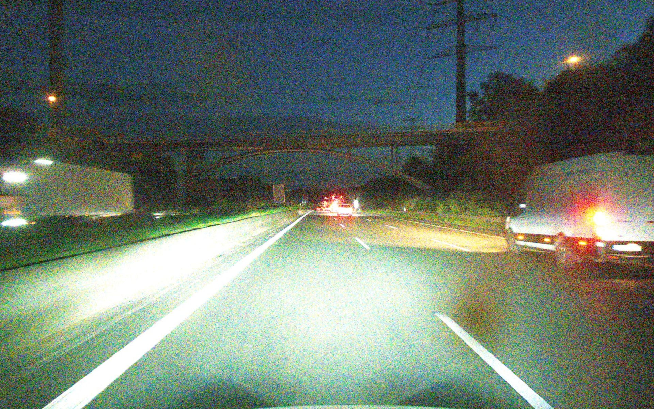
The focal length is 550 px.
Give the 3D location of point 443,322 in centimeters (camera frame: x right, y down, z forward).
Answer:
(145, 151, 717)

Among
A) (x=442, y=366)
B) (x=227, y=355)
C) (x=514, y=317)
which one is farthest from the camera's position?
(x=514, y=317)

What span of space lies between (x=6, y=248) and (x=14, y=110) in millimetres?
75750

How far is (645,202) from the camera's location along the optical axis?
1116 cm

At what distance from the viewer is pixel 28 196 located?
2722 cm

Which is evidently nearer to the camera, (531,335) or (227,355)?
(227,355)

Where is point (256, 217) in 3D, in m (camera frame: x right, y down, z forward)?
(-3.86, 0.79, 28.09)

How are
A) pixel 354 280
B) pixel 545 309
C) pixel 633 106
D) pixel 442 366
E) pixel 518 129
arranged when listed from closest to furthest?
pixel 442 366, pixel 545 309, pixel 354 280, pixel 633 106, pixel 518 129

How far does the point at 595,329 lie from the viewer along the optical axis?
22.7ft

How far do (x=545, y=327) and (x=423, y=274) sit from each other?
204 inches

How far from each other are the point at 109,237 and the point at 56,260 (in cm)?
166

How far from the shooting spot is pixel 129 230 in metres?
10.7

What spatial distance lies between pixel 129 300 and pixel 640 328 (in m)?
7.21

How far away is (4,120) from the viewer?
68.2 metres

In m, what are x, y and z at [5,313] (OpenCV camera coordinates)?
(-3.24, 1.06, 5.45)

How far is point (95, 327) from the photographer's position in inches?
263

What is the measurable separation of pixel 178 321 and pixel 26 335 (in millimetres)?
1945

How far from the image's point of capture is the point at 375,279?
37.3ft

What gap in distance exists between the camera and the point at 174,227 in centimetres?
1282

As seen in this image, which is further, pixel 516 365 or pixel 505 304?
pixel 505 304

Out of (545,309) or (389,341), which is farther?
(545,309)

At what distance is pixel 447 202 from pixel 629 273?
165ft

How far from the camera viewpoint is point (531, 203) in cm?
1629
